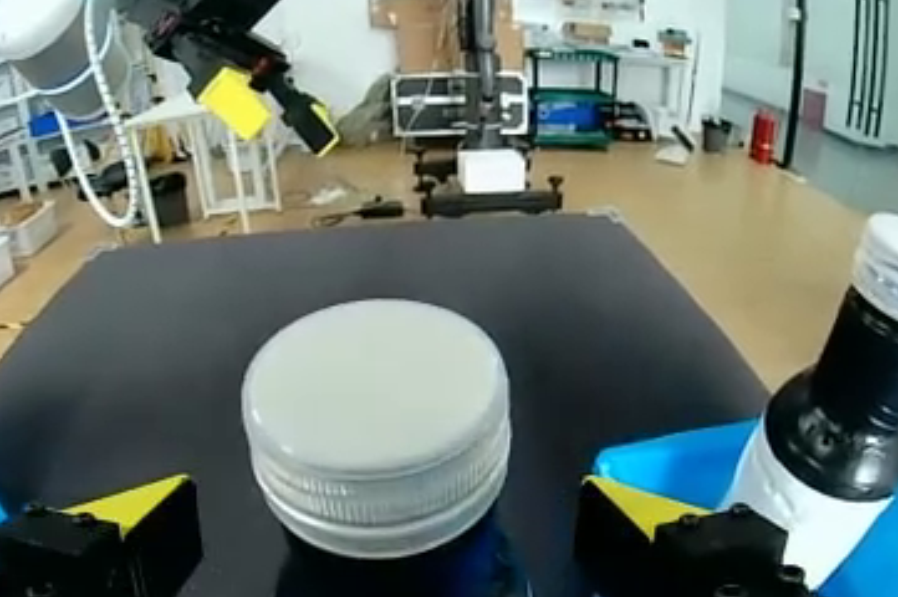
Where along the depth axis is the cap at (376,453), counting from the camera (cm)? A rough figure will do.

6 cm

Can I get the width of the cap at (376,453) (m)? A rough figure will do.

0.04 m

